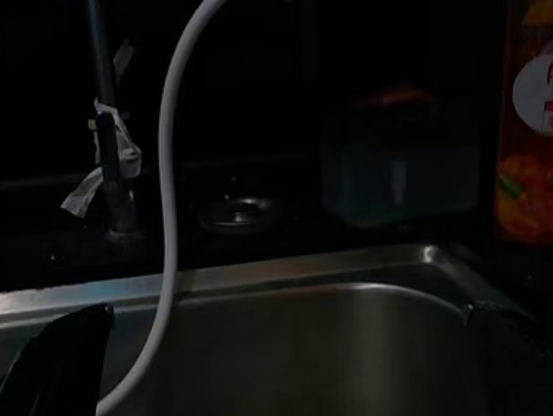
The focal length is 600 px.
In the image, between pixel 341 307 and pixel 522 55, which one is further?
pixel 341 307

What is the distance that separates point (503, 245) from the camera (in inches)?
18.39

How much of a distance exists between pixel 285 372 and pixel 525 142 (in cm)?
25.7

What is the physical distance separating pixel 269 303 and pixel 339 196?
116 mm

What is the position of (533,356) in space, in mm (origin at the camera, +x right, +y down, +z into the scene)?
(37, 22, 89)

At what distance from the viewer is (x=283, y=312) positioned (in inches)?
19.05

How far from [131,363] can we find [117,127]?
0.19 metres

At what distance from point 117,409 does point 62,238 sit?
0.508ft

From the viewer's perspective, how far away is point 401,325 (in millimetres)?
476

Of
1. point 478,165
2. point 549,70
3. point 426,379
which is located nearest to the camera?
point 549,70

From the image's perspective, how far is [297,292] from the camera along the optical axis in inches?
18.97

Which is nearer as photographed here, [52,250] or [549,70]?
[549,70]

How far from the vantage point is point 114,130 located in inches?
17.21

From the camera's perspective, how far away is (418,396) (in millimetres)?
477

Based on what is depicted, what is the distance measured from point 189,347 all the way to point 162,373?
0.104 ft

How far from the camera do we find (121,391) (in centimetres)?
44.7

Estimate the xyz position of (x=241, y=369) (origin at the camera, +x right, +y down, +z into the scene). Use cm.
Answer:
(-2.9, 13.3, 49.1)

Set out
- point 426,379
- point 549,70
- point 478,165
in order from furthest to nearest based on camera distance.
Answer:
point 478,165 > point 426,379 > point 549,70

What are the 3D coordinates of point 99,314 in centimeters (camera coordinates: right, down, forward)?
(-2.9, 1.7, 9.6)

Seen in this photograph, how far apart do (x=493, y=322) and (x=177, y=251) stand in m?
0.38

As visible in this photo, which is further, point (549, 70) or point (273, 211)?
point (273, 211)

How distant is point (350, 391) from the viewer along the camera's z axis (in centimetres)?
50.4

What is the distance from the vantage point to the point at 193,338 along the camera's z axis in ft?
1.56
